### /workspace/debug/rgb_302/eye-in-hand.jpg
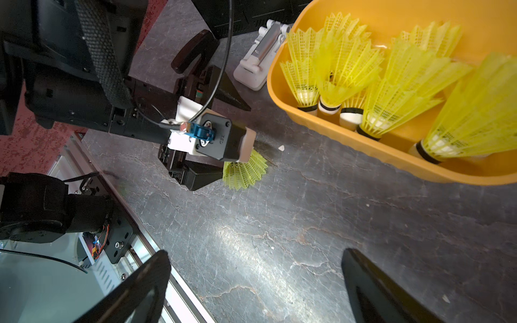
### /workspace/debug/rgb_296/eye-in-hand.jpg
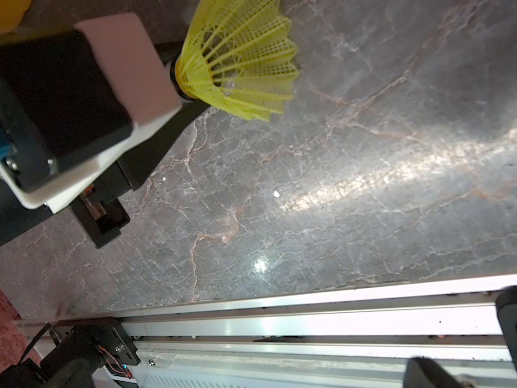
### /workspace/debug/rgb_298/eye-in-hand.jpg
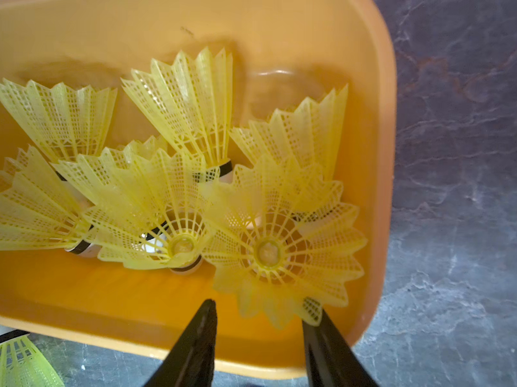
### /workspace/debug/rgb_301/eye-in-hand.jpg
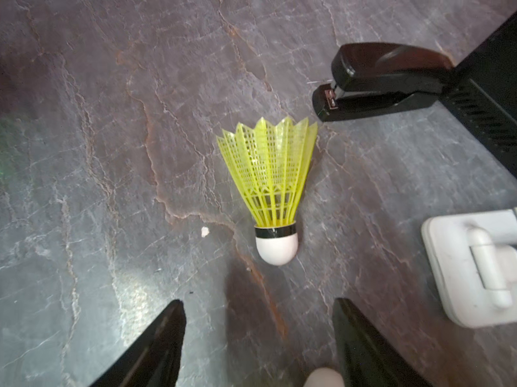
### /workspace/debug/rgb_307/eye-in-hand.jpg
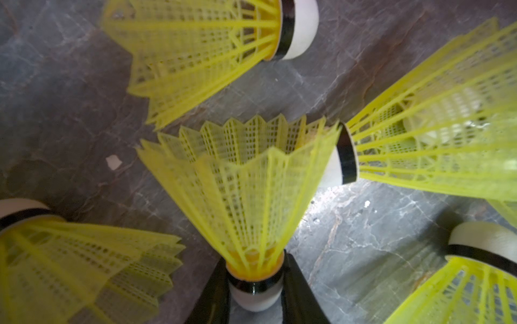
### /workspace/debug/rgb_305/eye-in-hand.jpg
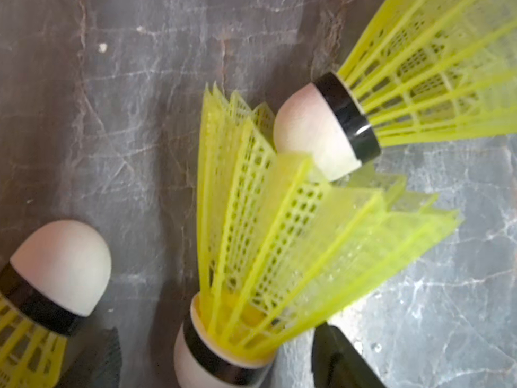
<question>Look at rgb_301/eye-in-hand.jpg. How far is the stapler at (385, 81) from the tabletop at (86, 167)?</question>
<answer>22.0 centimeters.</answer>
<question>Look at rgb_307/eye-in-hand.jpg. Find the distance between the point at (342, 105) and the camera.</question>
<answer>9.9 centimeters.</answer>
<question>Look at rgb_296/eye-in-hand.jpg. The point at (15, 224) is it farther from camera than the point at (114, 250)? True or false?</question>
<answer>False.</answer>
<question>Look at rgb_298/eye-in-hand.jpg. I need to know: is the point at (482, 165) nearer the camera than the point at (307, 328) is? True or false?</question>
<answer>False.</answer>
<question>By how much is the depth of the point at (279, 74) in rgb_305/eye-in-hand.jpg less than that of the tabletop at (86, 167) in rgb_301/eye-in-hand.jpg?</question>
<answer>3.7 centimeters.</answer>
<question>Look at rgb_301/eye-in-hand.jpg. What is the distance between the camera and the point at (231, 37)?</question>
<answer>19.9 centimeters.</answer>
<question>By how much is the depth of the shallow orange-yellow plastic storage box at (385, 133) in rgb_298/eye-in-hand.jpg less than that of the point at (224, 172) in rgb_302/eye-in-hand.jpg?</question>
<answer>17.9 centimeters.</answer>
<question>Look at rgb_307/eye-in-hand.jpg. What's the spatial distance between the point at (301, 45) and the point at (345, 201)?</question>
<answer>7.8 centimeters.</answer>
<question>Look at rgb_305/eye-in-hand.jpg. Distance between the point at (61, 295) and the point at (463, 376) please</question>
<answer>12.8 centimeters.</answer>
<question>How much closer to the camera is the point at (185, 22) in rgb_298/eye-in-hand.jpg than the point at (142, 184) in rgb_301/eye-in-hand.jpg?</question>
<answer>4.5 centimeters.</answer>
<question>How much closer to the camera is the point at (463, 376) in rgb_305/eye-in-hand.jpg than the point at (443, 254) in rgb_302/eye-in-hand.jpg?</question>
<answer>4.3 centimeters.</answer>
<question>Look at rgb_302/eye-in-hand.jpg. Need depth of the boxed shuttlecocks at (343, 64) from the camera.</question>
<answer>20.5 centimeters.</answer>
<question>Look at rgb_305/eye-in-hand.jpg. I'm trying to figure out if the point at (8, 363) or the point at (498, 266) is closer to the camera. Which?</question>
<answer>The point at (8, 363).</answer>
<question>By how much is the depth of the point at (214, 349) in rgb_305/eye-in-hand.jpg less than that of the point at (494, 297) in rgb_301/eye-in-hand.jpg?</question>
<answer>3.5 centimeters.</answer>
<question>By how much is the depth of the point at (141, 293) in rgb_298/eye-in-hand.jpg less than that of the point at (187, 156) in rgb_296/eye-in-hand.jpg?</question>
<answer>10.5 centimeters.</answer>
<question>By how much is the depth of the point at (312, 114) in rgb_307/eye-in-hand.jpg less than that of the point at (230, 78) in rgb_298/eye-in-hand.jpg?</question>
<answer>2.2 centimeters.</answer>
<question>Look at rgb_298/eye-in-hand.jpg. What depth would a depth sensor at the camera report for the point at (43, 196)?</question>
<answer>13.0 centimeters.</answer>
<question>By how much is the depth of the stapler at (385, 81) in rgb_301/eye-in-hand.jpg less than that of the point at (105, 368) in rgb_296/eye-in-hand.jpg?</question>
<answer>34.0 centimeters.</answer>
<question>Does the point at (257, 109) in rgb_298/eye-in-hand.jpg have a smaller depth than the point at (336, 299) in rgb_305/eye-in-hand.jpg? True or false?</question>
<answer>False.</answer>
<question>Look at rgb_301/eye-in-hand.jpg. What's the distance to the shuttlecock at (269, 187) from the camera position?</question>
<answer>11.9 centimeters.</answer>
